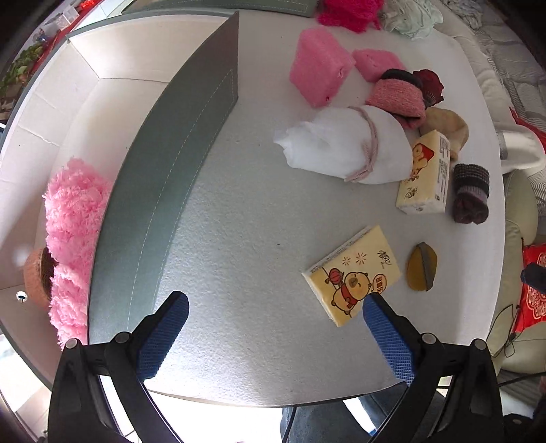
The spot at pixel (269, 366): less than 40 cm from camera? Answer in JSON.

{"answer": true}

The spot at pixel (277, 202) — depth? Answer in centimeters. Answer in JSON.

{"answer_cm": 18.0}

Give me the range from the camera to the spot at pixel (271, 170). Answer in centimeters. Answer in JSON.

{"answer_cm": 17.9}

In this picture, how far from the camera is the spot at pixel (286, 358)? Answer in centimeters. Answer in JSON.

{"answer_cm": 18.5}

